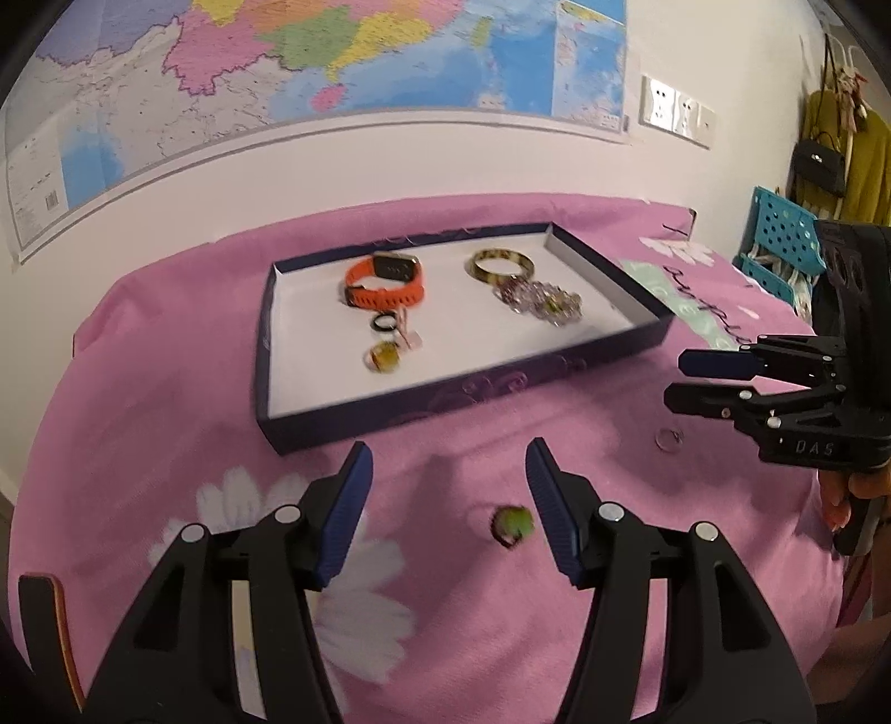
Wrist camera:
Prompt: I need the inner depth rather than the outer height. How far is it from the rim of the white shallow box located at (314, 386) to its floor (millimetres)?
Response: 29

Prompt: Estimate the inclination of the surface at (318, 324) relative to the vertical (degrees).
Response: 88

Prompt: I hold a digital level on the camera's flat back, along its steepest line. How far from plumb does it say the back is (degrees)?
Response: 43

